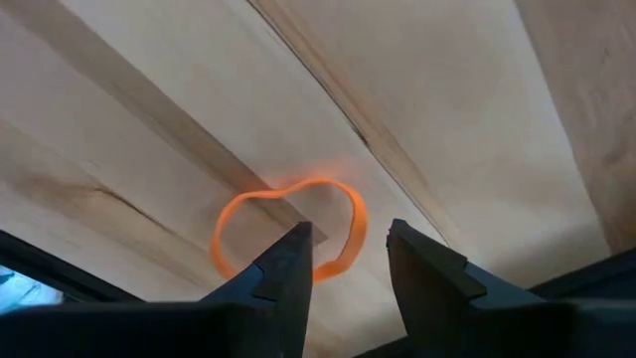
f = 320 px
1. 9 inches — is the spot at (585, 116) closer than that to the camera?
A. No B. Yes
B. Yes
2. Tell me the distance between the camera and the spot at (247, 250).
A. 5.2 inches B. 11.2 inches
A. 5.2 inches
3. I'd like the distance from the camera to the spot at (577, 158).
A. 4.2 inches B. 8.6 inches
A. 4.2 inches
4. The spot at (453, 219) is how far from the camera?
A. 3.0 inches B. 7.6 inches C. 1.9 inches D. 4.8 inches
D. 4.8 inches
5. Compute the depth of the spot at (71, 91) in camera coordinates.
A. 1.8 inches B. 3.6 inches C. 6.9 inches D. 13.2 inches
B. 3.6 inches
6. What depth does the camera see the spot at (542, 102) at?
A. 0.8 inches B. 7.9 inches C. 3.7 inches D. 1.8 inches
C. 3.7 inches
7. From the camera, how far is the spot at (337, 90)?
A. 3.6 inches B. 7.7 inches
A. 3.6 inches
